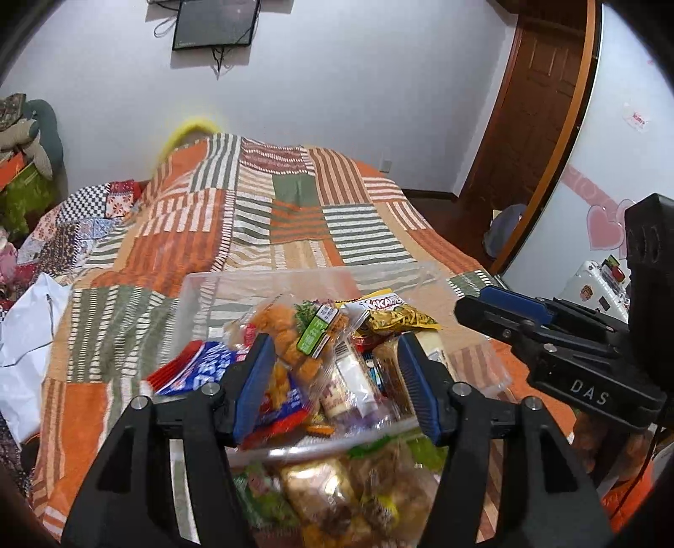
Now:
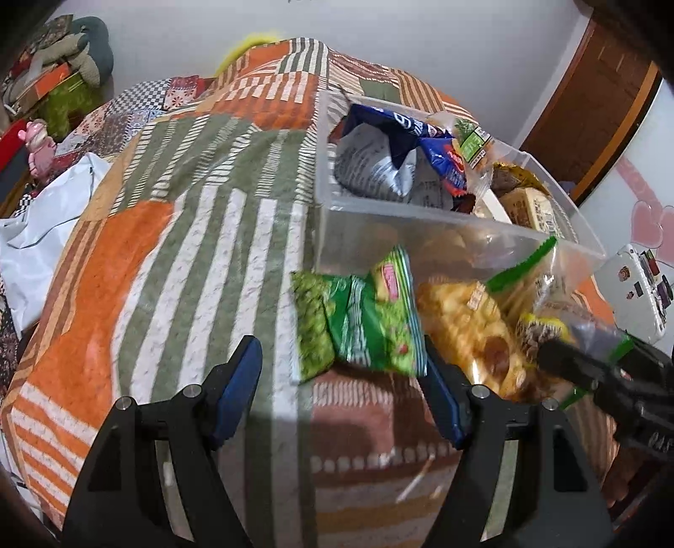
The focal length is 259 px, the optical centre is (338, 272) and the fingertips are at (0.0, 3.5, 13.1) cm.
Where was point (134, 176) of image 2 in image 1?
[76, 347]
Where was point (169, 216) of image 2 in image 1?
[107, 401]
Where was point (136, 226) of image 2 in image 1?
[88, 402]
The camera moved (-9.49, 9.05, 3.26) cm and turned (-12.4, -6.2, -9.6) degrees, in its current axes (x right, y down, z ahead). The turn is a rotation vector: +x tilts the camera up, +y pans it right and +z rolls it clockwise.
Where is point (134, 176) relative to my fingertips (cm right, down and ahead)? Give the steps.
Match in image 1: (76, 347)
Lens distortion: too large to triangulate
Depth by eye ≈ 18.2 cm
Right of the camera ≈ -19.9 cm
Down from the camera ≈ -9.4 cm
Offset = (right, down, depth) - fingertips = (-19.9, -9.4, 18.2) - (0.0, 3.5, 13.1) = (-19.9, -12.9, 5.1) cm
If I closed now, would that point be between the fingertips? no
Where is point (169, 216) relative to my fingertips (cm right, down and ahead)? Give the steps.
Match in image 1: (107, 401)
Lens distortion: too large to triangulate
Depth by eye ≈ 15.7 cm
Right of the camera ≈ -12.2 cm
Down from the camera ≈ -4.0 cm
Offset = (right, down, depth) - fingertips = (-12.2, -4.0, 15.7) - (0.0, 3.5, 13.1) = (-12.2, -7.5, 2.6) cm
If I closed now, would that point be between the fingertips? no
